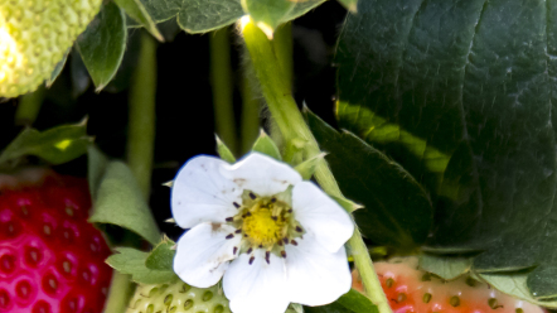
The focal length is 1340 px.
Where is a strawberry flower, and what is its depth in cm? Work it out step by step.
Location: (260, 236)
Opposite edges: (173, 184), (349, 288)
Span in pixels = sqrt((349 - 173)^2 + (288 - 184)^2) = 204 px
True span: about 2.6 cm
Depth = focal length * true span / span in pixels = 1340 * 2.6 / 204 = 17.1 cm
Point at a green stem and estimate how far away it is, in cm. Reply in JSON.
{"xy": [144, 176], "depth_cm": 20.4}
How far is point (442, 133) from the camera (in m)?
0.187
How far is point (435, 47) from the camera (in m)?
0.184
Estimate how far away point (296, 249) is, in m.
0.168
